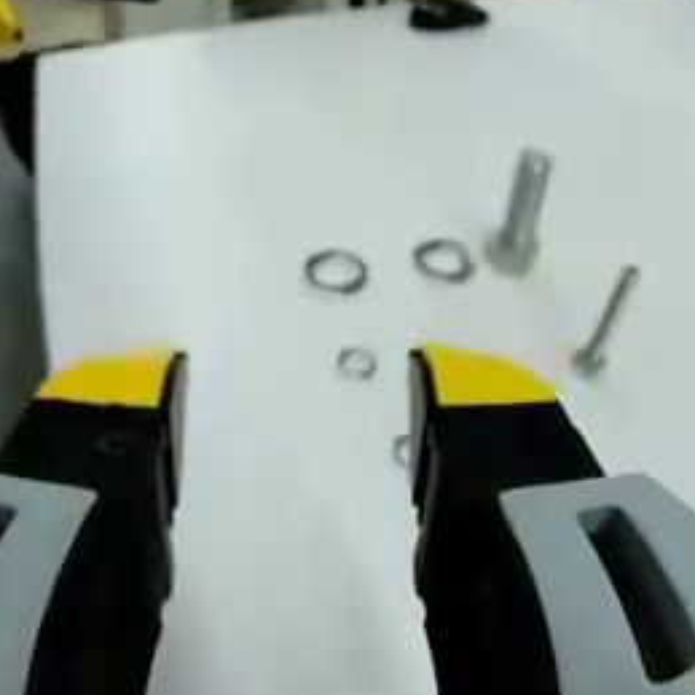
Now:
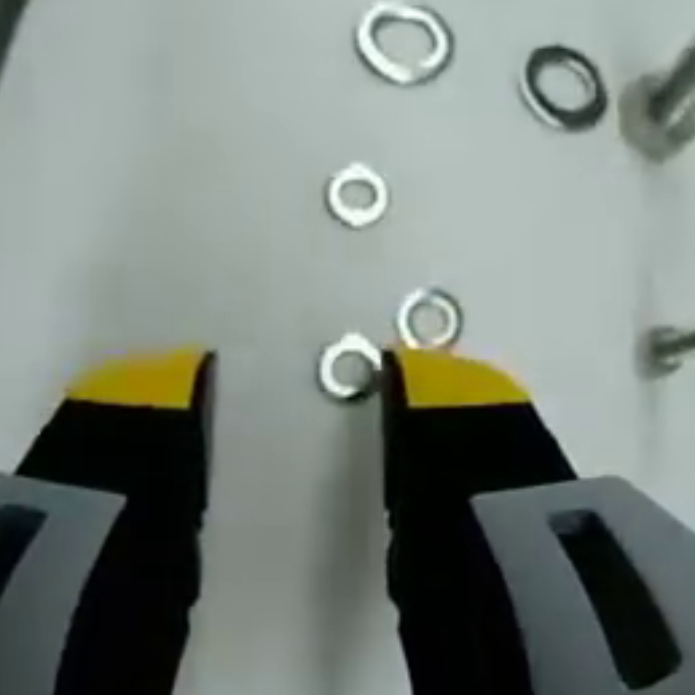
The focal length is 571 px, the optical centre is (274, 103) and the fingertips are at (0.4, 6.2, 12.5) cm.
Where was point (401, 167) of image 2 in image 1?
[369, 339]
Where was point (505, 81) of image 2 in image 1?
[406, 271]
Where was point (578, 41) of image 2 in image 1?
[439, 232]
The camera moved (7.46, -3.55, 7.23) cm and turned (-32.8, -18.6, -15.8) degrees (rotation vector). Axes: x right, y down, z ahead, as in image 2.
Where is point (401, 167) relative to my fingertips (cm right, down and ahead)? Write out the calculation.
Match in image 1: (369, 339)
Lens distortion: large, but it has little effect on this depth
With the camera's turn undone = (369, 339) rotated by (32.8, 18.6, 15.8) degrees = (538, 50)
Disparity in x = 538 - 401 = 137 px
Pixels from centre = 538 - 274 = 264 px
Depth = (focal length * move right - pixels from centre * move ahead) / disparity = (571 * 7.46 - 264 * 7.23) / 137 = (4259.66 - 1908.72) / 137 = 2350.94 / 137 = 17.2 cm
Right of the camera = (x - centre x) * depth / focal length = (401 - 274) * 17.2 / 571 = 3.8 cm
Down from the camera = (y - centre y) * depth / focal length = (167 - 103) * 17.2 / 571 = 1.9 cm
From the fingertips = (right, down, depth) - fingertips = (3.8, 1.9, 17.2) - (0.4, 6.2, 12.5) = (3.4, -4.3, 4.7) cm
Between the fingers? no
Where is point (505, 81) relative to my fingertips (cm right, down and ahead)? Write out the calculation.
Match in image 1: (406, 271)
Lens distortion: too large to triangulate
Depth by eye ~ 19.1 cm
Right of the camera ~ 8.2 cm
Down from the camera ~ -0.8 cm
From the fingertips = (right, down, depth) - fingertips = (8.2, -0.8, 19.1) - (0.4, 6.2, 12.5) = (7.8, -7.0, 6.6) cm
Between the fingers? no
